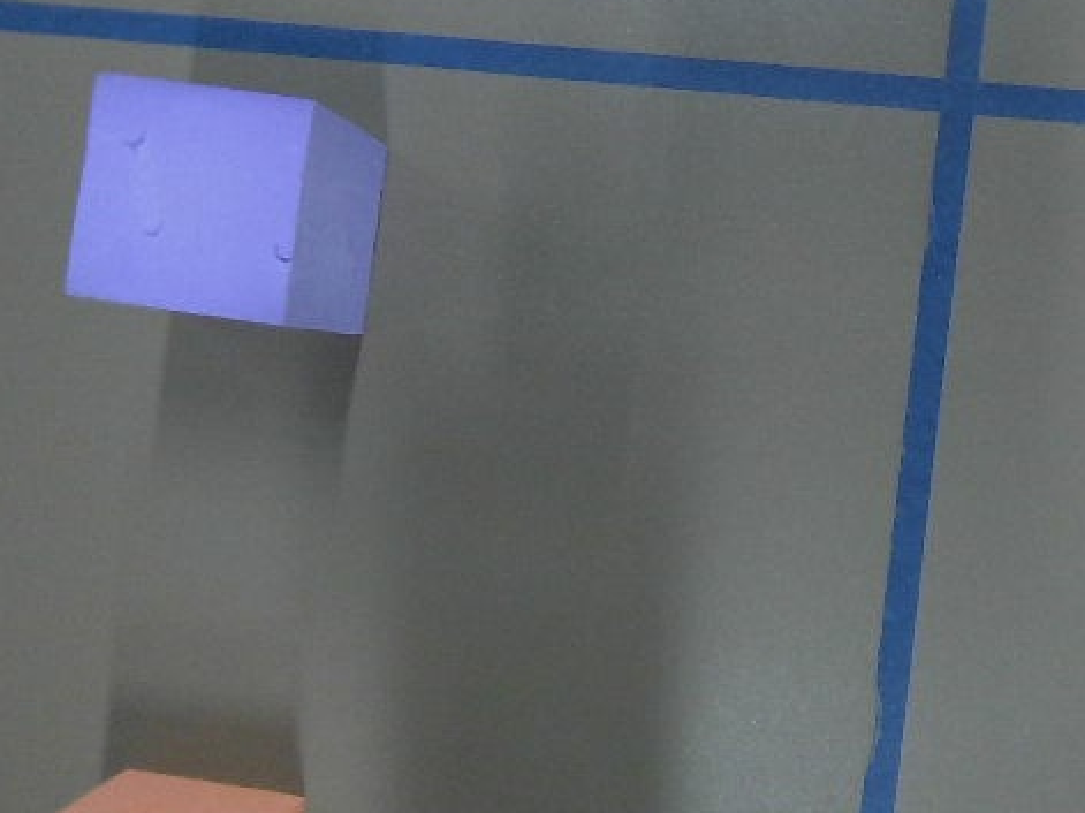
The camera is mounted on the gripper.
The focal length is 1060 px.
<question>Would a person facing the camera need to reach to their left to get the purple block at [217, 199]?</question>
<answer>No</answer>
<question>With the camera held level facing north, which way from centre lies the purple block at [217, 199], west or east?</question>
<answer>West</answer>
